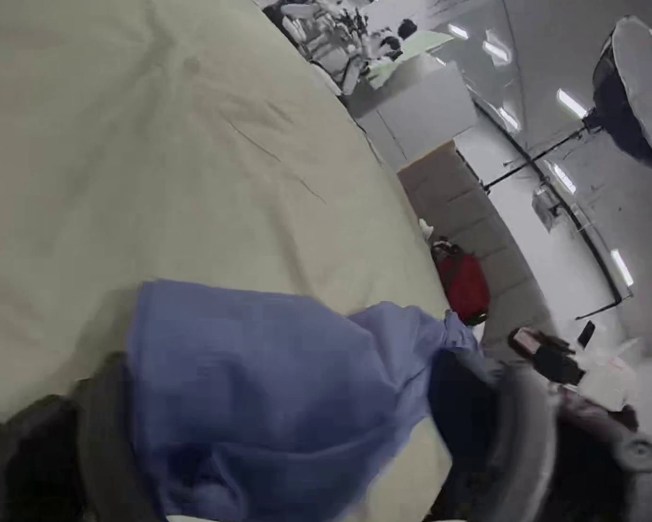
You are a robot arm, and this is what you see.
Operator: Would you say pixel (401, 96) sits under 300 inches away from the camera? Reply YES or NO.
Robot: YES.
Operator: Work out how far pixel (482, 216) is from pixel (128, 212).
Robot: Estimated: 46.2 inches.
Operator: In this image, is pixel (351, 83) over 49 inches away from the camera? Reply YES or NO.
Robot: YES.
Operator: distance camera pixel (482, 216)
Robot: The depth is 39.4 inches.
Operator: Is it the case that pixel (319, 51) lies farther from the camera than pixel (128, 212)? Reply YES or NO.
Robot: YES.
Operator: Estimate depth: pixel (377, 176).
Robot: 32.1 inches or so.
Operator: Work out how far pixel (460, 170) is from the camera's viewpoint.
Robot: Maybe 43.9 inches.
